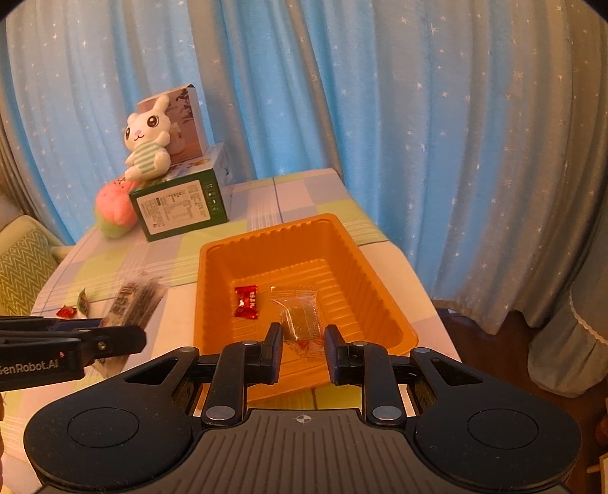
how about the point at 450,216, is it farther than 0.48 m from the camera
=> yes
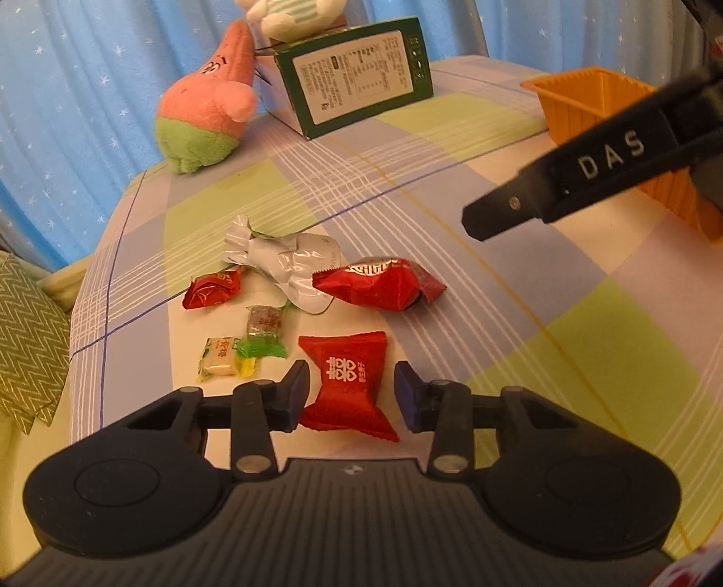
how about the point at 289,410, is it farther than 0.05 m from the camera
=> yes
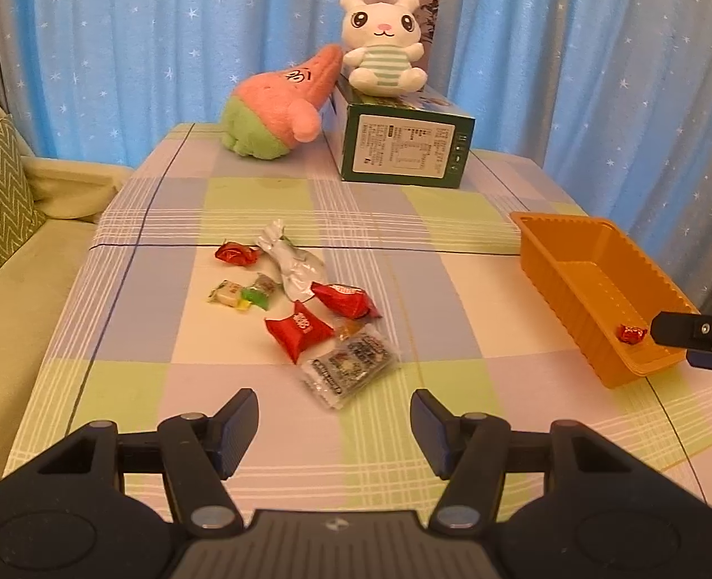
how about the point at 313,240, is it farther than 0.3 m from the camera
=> yes
